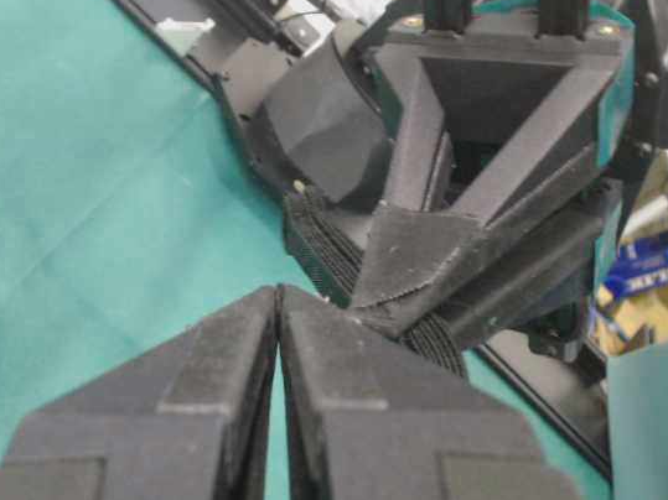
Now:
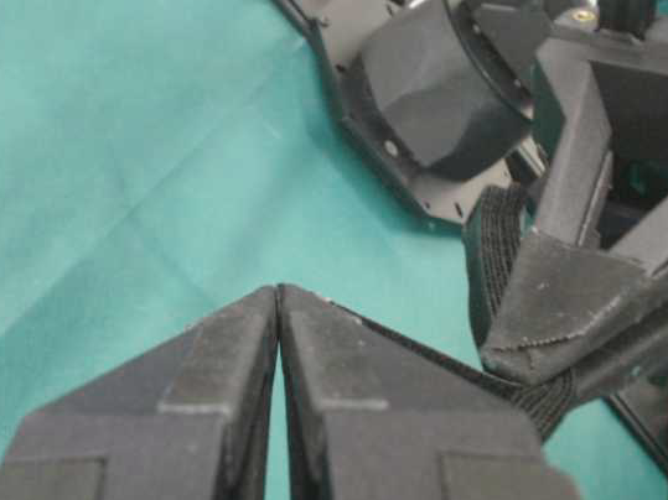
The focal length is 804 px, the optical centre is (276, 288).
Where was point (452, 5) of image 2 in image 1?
[342, 51]
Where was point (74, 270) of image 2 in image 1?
out of view
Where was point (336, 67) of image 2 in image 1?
[240, 116]
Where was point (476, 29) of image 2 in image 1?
[366, 70]
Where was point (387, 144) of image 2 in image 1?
[296, 183]
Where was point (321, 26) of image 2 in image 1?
[223, 80]
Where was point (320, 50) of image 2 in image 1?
[223, 101]
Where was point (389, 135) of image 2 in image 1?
[297, 175]
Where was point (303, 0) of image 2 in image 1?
[203, 58]
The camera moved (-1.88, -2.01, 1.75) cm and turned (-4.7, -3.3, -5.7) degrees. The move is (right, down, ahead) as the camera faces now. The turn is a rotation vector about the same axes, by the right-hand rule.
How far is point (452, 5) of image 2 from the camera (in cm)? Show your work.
Same point in image 1: (342, 51)
Lens distortion: small
Without the rotation = (342, 51) rotated by (4.7, 3.3, 5.7) degrees = (419, -14)
Shift in x = 419 - 452 = -33 px
Pixels from centre = 419 - 276 = 143 px
Depth = (focal length * move right - pixels from centre * move ahead) / shift = (804 * (-1.88) - 143 * 1.75) / (-33) = (-1511.52 - 250.25) / (-33) = -1761.77 / (-33) = 53.4 cm
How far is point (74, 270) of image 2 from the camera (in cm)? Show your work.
Same point in image 1: out of view, so can't triangulate
Estimated depth: about 34.5 cm
